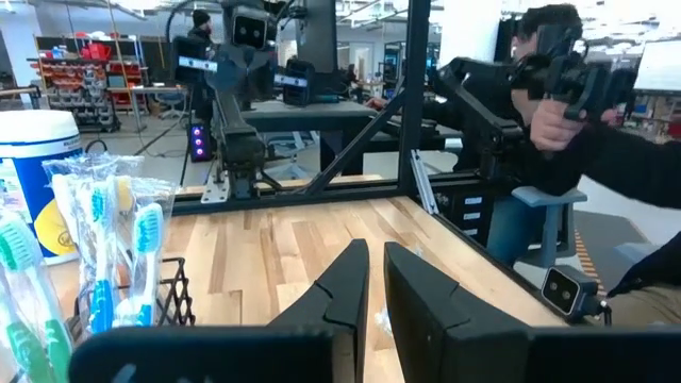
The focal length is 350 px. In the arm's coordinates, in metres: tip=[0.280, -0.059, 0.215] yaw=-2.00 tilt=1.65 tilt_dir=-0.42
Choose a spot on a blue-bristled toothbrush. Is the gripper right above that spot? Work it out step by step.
Blue-bristled toothbrush: pixel (102, 205)
Where the gripper would land: below the image
Gap right in the image: about -0.168 m
Gap up in the image: about 0.111 m
Image right, in the arm's axes = (cos(yaw), sin(yaw)) = (cos(-2.00), sin(-2.00)) = (-0.416, -0.909)
Image up, in the arm's axes = (-sin(yaw), cos(yaw)) = (0.909, -0.416)
Move = gap right * image right + gap up * image up = -0.168 * (-0.416, -0.909) + 0.111 * (0.909, -0.416) = (0.171, 0.107) m
Goal = tip + move = (0.280, -0.059) + (0.171, 0.107) = (0.451, 0.048) m
Distance to move = sqrt(0.171^2 + 0.107^2) = 0.202 m
Lined up (within 0.02 m)? 0.202 >= 0.02, so no
